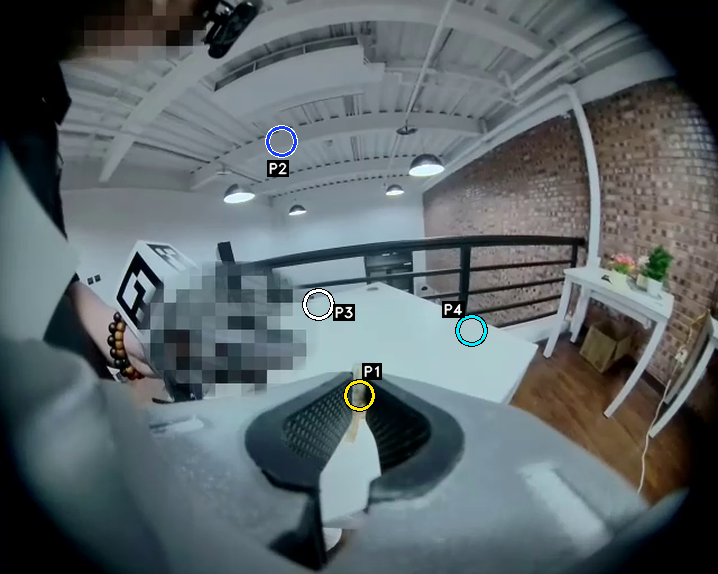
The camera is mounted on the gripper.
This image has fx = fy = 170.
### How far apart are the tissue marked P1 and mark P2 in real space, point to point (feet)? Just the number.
11.0

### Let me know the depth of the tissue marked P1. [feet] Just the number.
0.3

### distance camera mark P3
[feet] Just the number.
2.6

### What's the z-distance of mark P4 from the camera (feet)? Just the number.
1.4

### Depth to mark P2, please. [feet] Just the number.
6.8

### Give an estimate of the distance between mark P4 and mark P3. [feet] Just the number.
2.1

